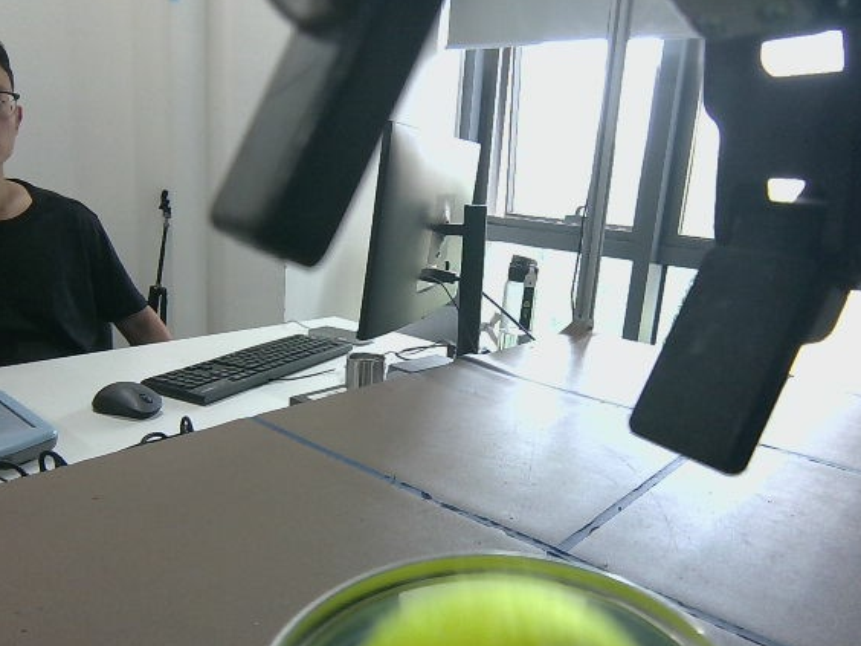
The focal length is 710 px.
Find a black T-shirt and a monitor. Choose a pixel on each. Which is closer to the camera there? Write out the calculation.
Black T-shirt: pixel (38, 281), depth: about 136.8 cm
Monitor: pixel (425, 266), depth: about 121.8 cm
Comparison: 121.8 < 136.8
Answer: monitor
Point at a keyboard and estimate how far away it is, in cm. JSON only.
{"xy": [208, 381], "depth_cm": 118.5}
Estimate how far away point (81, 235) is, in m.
1.43
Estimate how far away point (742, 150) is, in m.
0.22
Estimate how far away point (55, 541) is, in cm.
52.8
